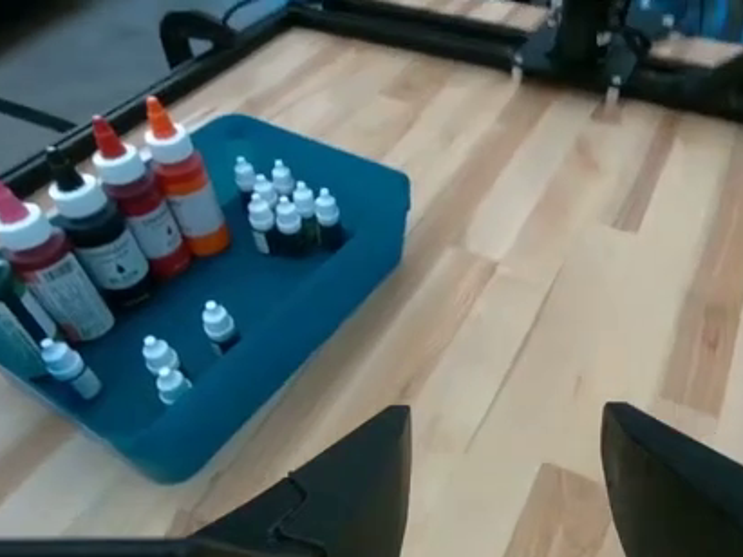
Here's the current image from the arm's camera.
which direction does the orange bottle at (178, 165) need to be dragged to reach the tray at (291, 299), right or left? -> right
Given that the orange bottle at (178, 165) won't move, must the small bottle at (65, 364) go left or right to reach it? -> right
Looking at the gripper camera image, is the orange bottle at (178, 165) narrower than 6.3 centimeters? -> yes
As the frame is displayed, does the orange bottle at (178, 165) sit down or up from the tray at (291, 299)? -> up
